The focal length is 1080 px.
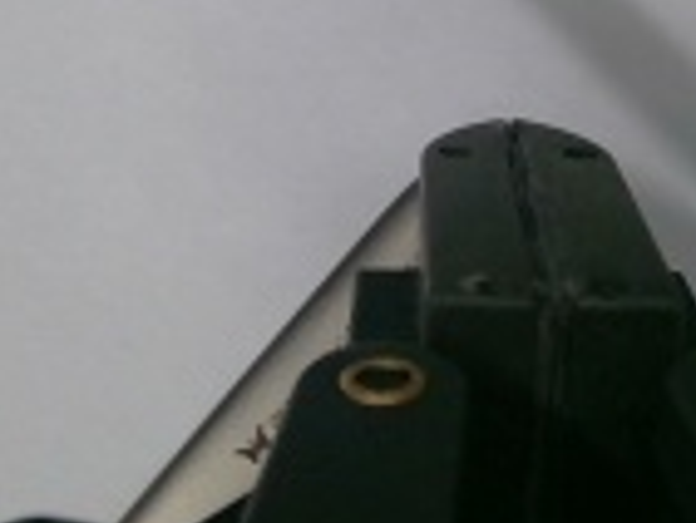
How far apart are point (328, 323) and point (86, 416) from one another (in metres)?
0.030

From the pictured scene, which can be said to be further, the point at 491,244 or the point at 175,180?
the point at 175,180

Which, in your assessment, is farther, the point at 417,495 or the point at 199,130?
the point at 199,130

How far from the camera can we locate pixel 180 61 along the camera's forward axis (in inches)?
4.94

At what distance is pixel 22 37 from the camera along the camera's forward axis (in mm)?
130

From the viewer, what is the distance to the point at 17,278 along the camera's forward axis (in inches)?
4.82

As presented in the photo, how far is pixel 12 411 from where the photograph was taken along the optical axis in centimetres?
11.9

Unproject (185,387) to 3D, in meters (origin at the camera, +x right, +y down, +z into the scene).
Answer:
(-0.017, 0.013, 0.116)

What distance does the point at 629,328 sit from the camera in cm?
7.0

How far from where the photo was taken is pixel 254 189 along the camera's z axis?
4.73 inches

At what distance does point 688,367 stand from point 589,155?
0.026 metres

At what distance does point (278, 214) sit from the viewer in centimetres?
11.9

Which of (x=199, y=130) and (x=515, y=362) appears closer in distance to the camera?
(x=515, y=362)

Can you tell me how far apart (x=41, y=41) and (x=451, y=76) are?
0.050 m

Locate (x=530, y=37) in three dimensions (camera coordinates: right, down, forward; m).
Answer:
(0.021, -0.026, 0.119)

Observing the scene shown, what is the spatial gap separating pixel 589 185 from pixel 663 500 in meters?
0.025

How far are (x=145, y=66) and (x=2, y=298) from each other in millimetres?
31

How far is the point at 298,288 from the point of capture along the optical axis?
116mm

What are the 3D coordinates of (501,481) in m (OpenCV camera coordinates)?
(0.010, 0.014, 0.074)

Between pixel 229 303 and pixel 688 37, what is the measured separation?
58mm

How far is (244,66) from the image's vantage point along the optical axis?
0.407ft
